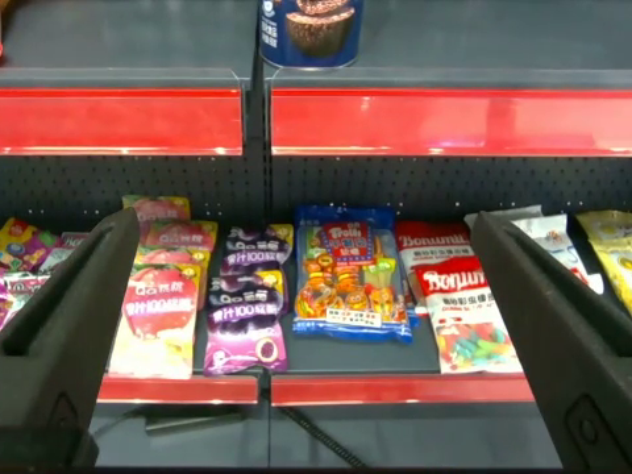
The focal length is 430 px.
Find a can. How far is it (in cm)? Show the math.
Location: (310, 28)
Edges: (261, 34), (358, 34)
Size in pixels = 358 − 261 = 97 px
Actual size ≈ 6.0 cm
Distance from the camera = focal length × actual size ÷ size in pixels = 430 × 6.0 ÷ 97 = 26.6 cm
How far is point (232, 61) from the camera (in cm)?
27.8
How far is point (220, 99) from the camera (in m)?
0.261
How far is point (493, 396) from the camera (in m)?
0.581
